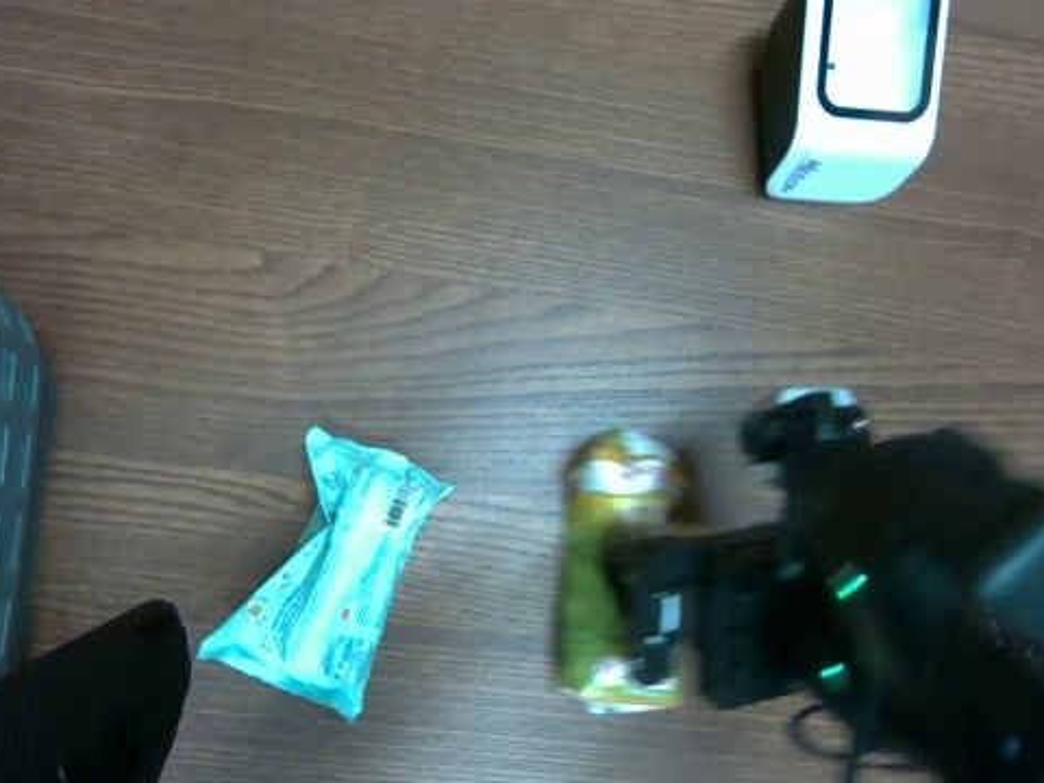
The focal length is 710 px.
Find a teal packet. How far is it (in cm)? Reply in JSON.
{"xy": [299, 638], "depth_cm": 33.5}
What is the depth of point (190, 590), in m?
0.362
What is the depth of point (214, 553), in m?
0.367
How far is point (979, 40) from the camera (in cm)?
51.3
